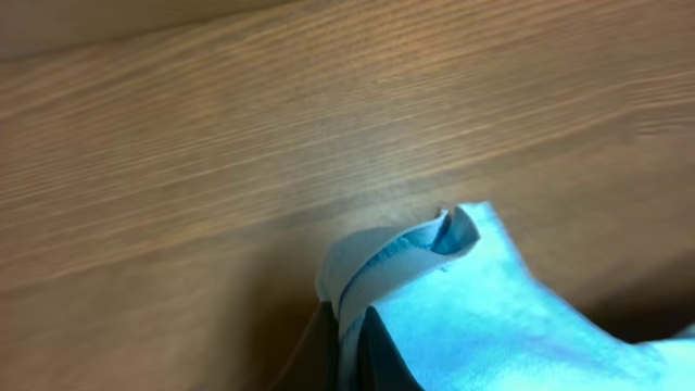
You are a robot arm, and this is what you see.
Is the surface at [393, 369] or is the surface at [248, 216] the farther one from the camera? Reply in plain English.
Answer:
Between the surface at [393, 369] and the surface at [248, 216], the more distant from the lens is the surface at [248, 216].
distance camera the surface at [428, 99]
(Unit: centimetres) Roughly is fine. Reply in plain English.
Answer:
From where the picture was taken, the surface at [428, 99] is about 26cm away.
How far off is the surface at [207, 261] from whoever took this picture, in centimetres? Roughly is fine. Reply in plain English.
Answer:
From the viewpoint of this photo, the surface at [207, 261] is 24cm away.
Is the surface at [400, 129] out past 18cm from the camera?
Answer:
yep
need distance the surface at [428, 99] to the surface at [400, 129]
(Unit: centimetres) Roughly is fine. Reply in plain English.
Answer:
A straight line from the surface at [428, 99] to the surface at [400, 129] would be 3cm long.
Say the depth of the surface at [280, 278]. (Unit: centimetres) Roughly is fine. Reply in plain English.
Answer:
The surface at [280, 278] sits 23cm from the camera.
